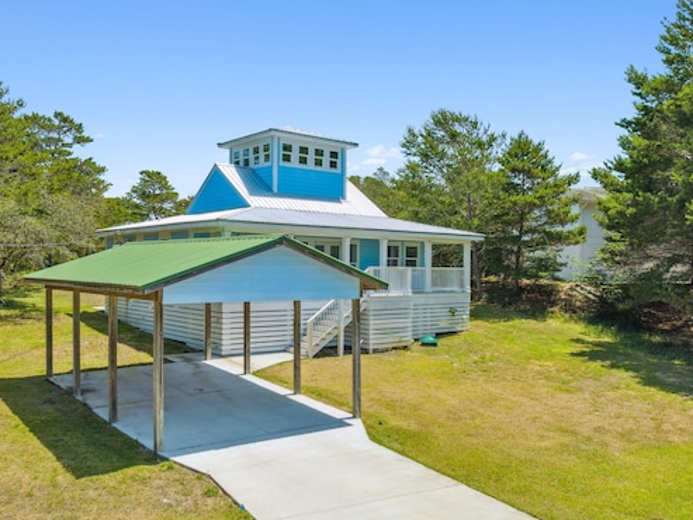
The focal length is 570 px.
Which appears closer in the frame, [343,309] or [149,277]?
[149,277]

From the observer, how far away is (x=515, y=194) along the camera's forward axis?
90.6ft

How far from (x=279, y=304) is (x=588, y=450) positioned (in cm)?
1022

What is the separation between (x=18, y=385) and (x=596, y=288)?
2375 centimetres

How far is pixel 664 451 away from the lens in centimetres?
914

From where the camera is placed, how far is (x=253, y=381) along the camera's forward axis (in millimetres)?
13124

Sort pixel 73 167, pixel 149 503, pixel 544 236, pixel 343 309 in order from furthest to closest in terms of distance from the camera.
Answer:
pixel 73 167, pixel 544 236, pixel 343 309, pixel 149 503

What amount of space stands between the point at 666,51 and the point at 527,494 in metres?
24.4

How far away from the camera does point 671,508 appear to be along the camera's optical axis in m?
6.77

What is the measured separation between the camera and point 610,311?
25091mm

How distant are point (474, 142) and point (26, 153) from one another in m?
21.6

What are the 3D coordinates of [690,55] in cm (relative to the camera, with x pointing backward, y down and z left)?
(-2376, -848, -1430)

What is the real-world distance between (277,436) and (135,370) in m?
6.73

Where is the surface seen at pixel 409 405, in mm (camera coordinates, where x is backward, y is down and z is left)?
(-11588, 2972, -1293)

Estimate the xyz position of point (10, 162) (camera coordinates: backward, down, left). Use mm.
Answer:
(-23684, -3978, 13721)

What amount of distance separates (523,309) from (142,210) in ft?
123

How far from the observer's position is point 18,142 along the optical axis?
24537 millimetres

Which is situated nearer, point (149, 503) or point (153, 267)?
point (149, 503)

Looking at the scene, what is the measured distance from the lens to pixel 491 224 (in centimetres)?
2892

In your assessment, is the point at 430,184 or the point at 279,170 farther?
the point at 430,184

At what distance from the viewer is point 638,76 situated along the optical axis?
25.1 meters

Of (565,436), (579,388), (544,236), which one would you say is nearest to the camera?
(565,436)

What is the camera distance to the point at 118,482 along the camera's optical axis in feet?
23.6
